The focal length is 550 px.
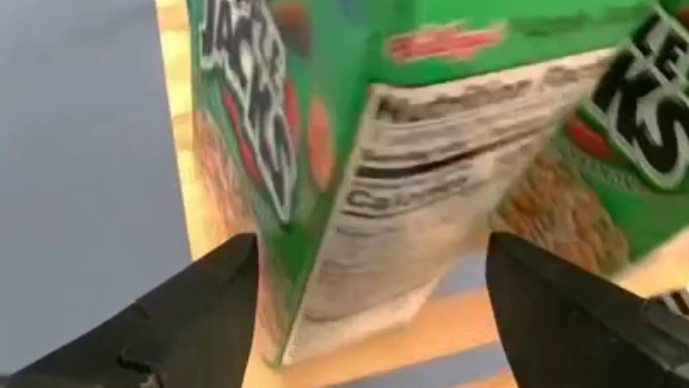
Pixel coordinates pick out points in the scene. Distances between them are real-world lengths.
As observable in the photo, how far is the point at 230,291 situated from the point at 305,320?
42 millimetres

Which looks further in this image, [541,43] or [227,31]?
[227,31]

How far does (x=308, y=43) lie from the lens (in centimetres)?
7.2

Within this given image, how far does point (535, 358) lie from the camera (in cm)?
9.0

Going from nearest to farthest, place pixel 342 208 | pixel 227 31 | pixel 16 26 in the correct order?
pixel 342 208
pixel 227 31
pixel 16 26

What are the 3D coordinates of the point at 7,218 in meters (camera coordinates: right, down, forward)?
(-0.210, 0.015, 0.338)

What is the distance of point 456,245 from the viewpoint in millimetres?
117

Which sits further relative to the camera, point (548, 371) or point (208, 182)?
point (208, 182)

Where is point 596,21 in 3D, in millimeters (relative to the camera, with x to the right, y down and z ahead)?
(31, -21, 67)

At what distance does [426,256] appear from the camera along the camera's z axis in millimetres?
116

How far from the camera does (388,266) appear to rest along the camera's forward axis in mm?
112

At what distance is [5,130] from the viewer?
0.368 meters

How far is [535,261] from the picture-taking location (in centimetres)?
9.3

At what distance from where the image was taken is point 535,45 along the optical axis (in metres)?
0.066

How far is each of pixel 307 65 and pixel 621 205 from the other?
76mm

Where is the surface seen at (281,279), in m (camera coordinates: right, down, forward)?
(-0.013, 0.018, 0.115)

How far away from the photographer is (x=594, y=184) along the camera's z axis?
11.9 cm

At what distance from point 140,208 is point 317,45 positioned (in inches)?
12.17

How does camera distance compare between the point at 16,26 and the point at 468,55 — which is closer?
the point at 468,55

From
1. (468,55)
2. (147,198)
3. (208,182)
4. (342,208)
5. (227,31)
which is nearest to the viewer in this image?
(468,55)

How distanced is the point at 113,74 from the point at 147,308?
0.374m

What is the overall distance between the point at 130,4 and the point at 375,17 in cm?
44.3

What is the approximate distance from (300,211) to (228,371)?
0.089 ft
